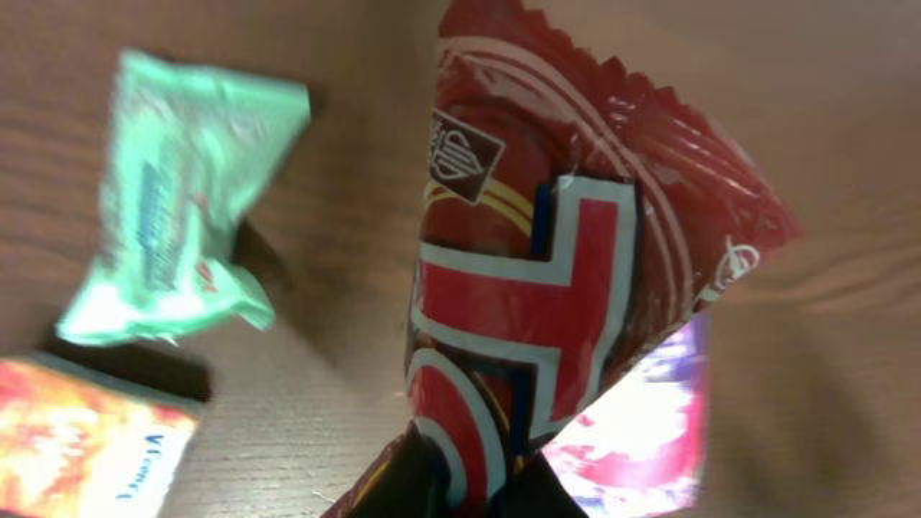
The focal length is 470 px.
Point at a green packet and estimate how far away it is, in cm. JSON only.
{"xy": [180, 203], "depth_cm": 18.1}
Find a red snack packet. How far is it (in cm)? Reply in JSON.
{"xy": [576, 274], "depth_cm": 6.2}
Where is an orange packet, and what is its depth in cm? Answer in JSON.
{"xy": [87, 446], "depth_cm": 17.8}
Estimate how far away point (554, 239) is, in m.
0.062
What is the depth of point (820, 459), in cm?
34.3
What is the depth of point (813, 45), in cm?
36.9
